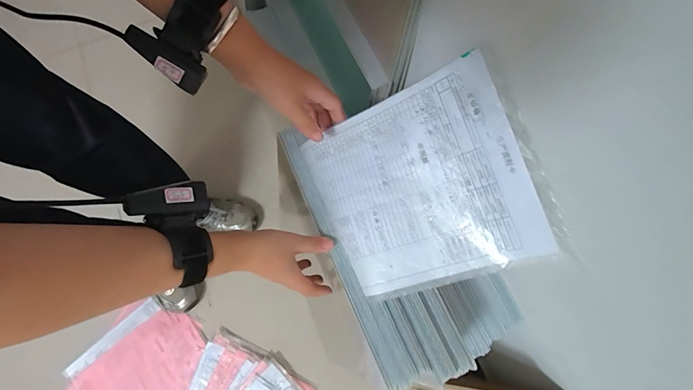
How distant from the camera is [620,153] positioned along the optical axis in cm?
38.2

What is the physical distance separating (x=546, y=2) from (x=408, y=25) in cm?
14.6

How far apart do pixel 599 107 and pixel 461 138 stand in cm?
16.4

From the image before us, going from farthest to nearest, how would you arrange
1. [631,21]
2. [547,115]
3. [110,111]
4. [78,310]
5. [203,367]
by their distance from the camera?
[203,367] > [110,111] > [547,115] > [631,21] > [78,310]

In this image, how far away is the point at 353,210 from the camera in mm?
401

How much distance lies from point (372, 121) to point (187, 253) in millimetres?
244

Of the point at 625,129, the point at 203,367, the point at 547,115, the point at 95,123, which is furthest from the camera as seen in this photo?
the point at 203,367

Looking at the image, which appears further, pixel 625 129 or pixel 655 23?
pixel 625 129

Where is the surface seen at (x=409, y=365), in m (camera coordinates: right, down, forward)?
(0.072, 0.193, 0.375)

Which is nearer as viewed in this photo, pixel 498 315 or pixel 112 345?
pixel 498 315

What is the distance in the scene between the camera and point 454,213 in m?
0.36

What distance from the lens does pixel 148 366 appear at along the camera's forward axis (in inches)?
32.26

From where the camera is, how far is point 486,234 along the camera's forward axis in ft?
1.15

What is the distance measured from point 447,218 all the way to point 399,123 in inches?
4.74

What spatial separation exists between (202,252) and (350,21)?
434 mm

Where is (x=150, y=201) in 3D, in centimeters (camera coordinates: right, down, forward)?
(-17.9, 0.6, 30.2)

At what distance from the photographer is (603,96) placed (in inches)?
13.76

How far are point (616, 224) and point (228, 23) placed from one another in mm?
520

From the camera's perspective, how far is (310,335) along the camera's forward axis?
0.83 m

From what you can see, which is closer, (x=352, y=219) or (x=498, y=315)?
(x=352, y=219)

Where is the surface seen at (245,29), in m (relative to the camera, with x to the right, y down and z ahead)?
(-0.095, -0.156, 0.312)

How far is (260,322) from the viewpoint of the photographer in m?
0.85

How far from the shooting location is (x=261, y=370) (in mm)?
794
